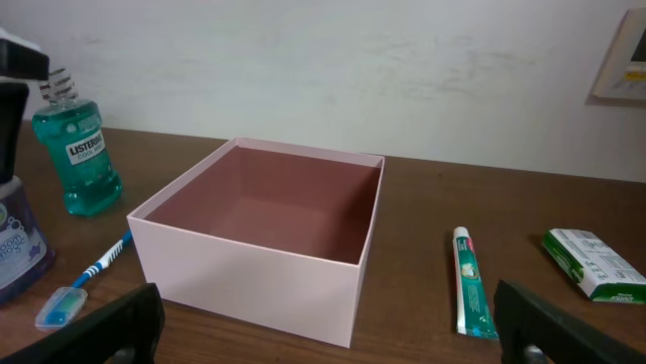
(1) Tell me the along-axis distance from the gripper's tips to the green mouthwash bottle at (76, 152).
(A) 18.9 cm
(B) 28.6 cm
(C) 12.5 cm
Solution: B
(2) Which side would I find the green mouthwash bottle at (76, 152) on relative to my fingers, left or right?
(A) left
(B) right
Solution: A
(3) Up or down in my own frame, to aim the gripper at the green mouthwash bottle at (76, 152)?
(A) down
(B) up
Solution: A
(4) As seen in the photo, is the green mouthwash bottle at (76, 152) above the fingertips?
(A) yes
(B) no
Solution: A
